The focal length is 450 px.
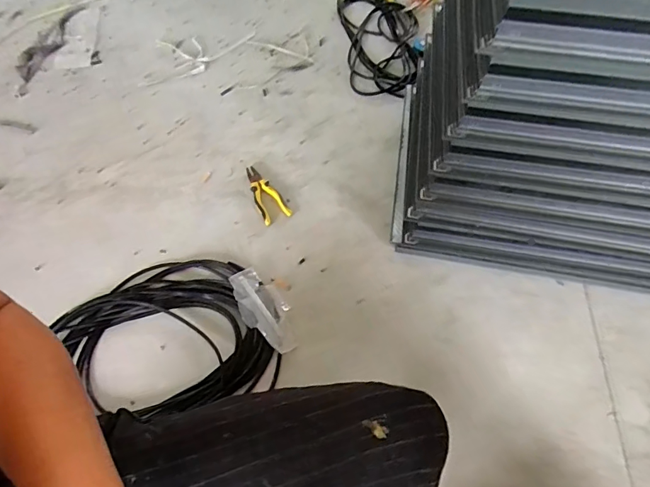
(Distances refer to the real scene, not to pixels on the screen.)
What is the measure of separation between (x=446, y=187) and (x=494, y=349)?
36.0cm

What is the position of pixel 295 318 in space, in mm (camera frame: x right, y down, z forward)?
(-66, 165, 982)

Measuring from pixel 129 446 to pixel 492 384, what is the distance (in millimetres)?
742

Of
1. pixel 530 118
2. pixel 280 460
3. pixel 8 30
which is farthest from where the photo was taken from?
pixel 8 30

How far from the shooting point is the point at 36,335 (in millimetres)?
295

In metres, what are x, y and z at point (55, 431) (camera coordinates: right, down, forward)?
(-0.148, 0.103, 0.234)

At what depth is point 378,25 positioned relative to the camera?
5.180 feet

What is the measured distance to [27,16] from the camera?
129.1 cm

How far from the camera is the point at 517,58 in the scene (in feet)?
2.053

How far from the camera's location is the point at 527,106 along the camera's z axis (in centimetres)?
69.5

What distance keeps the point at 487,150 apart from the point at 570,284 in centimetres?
46.1

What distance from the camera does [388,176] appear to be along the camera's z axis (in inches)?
45.30

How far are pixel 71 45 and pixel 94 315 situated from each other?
2.978ft

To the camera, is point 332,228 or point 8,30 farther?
point 8,30

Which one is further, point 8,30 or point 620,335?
point 8,30

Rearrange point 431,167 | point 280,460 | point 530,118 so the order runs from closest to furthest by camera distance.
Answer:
point 280,460 < point 530,118 < point 431,167

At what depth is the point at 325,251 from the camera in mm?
1070

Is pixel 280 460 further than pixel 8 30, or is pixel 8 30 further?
pixel 8 30

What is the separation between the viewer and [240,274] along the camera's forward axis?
994 millimetres

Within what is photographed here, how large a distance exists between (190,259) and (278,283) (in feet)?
0.699

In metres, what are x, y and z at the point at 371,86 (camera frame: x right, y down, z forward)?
(0.140, -0.478, 1.382)

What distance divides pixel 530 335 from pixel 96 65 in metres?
1.398

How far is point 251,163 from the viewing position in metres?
1.197
